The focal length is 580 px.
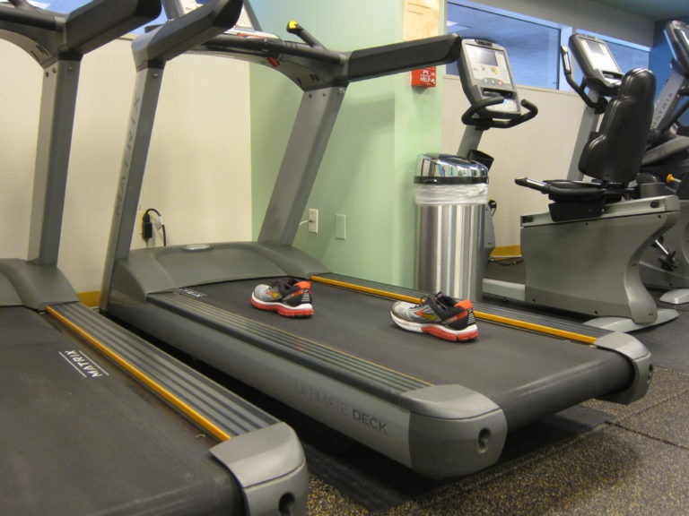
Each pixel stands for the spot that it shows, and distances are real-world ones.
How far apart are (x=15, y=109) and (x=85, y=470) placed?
7.82 feet

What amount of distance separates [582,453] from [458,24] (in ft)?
21.0

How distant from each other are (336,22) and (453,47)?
1.00m

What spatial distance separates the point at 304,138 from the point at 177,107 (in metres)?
0.87

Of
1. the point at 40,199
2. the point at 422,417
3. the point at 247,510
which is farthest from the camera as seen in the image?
the point at 40,199

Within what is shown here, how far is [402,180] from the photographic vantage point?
2.81 metres

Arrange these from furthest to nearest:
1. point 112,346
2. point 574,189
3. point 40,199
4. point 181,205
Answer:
point 181,205, point 574,189, point 40,199, point 112,346

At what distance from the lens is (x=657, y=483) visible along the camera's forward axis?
1379 mm

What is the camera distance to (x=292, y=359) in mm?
1578

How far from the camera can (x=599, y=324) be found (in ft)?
8.48

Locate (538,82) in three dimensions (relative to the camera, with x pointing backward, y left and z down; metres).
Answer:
(-7.00, -2.34, -2.11)

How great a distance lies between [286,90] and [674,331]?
7.72 feet

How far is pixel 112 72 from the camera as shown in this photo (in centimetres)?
299

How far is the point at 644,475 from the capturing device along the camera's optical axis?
1.42 metres

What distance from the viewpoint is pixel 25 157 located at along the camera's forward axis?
2.81 m

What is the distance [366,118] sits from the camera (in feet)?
9.60

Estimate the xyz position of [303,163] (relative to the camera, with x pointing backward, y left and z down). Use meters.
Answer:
(-2.80, 0.20, -0.46)

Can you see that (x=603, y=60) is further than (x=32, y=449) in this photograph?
Yes

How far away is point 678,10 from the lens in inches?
271

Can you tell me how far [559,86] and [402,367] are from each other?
585 cm

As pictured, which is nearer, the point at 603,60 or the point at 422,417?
the point at 422,417

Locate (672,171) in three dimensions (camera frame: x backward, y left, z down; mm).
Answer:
(-3666, -2067, -546)
